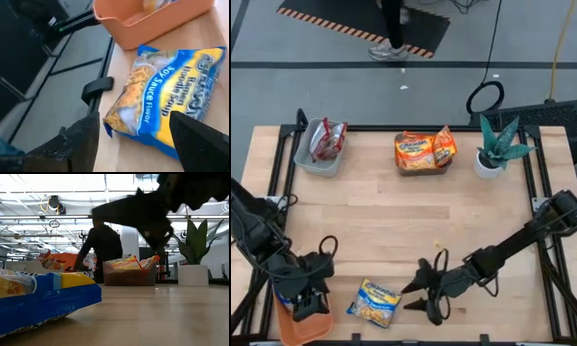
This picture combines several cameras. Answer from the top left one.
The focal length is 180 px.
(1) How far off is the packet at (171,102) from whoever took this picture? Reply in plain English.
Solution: Estimated at 0.183 m.
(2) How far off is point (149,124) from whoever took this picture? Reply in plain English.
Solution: Estimated at 0.177 m.
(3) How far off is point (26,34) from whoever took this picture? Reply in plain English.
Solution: Estimated at 2.577 m.
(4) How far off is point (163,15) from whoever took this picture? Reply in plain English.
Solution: Estimated at 0.278 m.
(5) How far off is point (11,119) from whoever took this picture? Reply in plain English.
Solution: Estimated at 2.124 m.
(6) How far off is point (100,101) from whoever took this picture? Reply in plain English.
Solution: Estimated at 0.284 m.
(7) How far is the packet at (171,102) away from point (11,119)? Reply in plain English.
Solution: About 2.354 m, straight-line.
